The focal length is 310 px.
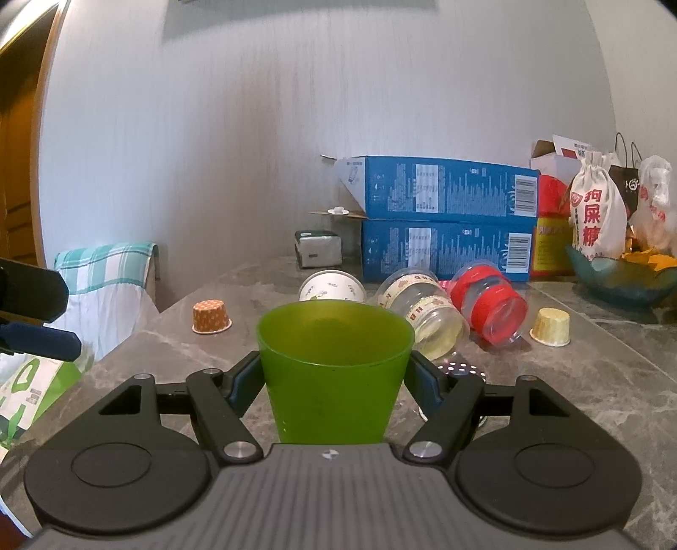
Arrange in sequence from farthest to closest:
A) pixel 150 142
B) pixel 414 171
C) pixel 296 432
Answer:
pixel 150 142 > pixel 414 171 > pixel 296 432

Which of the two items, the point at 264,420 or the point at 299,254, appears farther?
the point at 299,254

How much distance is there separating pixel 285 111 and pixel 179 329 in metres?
0.577

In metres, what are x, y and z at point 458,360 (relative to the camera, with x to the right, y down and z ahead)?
(0.107, 0.068, 0.257)

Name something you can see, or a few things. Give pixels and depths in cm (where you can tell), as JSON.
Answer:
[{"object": "green plastic cup", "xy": [334, 368]}, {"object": "bowl", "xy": [617, 279]}, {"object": "grey marble table", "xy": [178, 347], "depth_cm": 29.5}]

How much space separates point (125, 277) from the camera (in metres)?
0.673

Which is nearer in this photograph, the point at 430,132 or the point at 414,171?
the point at 414,171

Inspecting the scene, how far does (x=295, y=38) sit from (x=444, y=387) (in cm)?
85.0

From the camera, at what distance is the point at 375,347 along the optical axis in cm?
15.2

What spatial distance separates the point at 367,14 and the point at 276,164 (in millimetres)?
482

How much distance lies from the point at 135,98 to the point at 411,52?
2.559 ft

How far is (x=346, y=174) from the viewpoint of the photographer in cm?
47.1

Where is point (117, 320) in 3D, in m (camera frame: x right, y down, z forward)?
(-0.566, 0.098, 0.672)

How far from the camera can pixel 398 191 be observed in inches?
18.29

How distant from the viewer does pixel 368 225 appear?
489mm

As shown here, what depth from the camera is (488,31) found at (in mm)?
574

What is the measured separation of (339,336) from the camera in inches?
6.31

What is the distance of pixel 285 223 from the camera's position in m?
0.743
